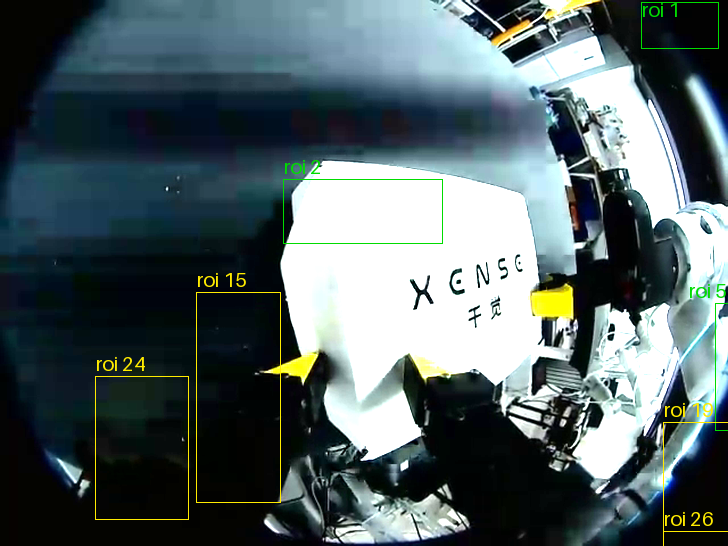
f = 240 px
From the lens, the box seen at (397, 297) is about 4.2 inches away.
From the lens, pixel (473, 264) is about 5.2 inches away.
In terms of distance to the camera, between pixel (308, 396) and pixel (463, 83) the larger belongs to pixel (463, 83).
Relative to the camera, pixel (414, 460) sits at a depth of 27.7 inches.
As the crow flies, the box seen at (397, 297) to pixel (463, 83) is 12.3 inches.
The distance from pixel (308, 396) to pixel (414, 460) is 38.1 inches.
